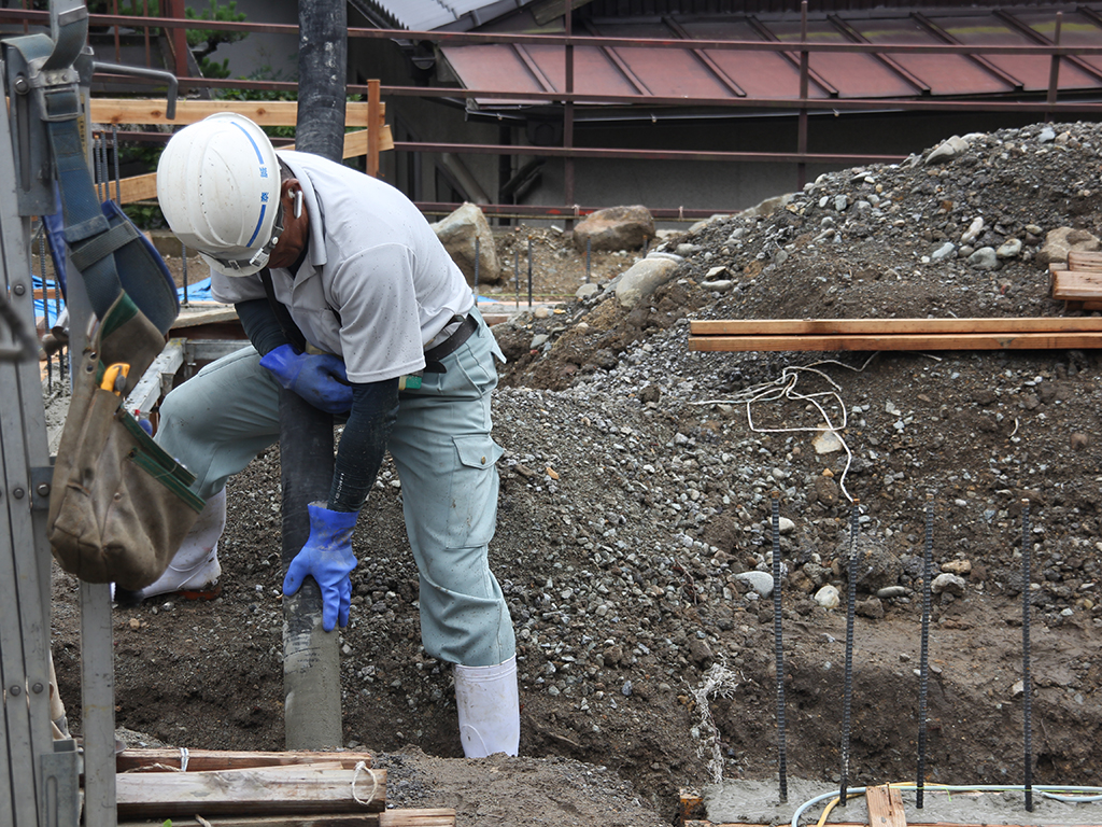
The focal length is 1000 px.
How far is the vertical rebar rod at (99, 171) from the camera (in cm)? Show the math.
Edge pixels: (100, 130), (101, 203)
Real size ≈ 41.0 cm
Apparent size = √((101 − 100)² + (203 − 130)²) = 73 px
Distance = focal length × real size / apparent size = 1000 × 41.0 / 73 = 561.6 cm
